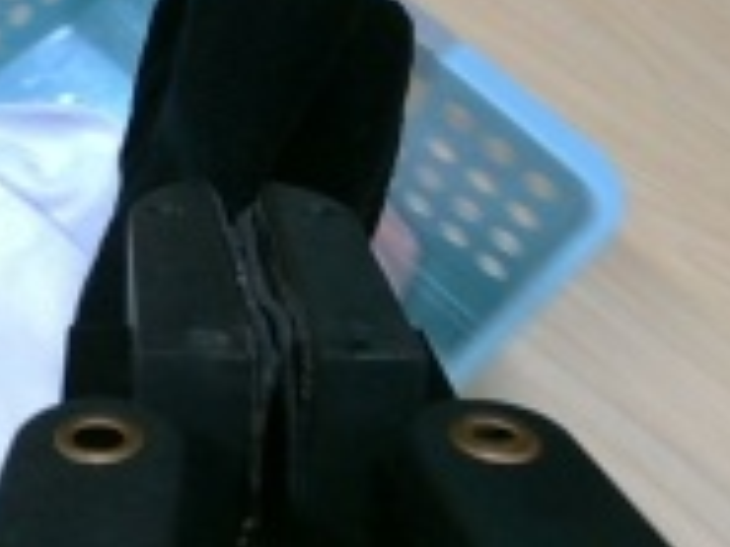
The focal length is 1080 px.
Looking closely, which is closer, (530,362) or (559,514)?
(559,514)

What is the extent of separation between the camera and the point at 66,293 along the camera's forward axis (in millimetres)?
320

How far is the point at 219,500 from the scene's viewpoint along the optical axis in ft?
0.269

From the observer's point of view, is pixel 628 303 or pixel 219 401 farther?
pixel 628 303

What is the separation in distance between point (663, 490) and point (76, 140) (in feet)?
0.701

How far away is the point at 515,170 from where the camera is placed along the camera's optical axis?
1.014ft

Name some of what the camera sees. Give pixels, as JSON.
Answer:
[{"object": "black sock", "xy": [273, 66]}]

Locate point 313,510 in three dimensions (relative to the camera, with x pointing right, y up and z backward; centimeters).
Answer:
(-0.4, -1.7, -8.1)

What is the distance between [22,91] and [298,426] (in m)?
0.325

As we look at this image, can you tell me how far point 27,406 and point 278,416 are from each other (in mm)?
242

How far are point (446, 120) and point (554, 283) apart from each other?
0.064 m

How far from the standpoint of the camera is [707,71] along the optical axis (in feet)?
1.382

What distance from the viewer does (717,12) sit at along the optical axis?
1.425 ft

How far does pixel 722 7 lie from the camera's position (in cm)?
43.5

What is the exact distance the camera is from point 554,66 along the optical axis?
413mm

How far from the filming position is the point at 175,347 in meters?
0.078

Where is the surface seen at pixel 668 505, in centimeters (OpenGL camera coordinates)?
(8.6, -6.8, -34.8)

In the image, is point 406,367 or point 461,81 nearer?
point 406,367
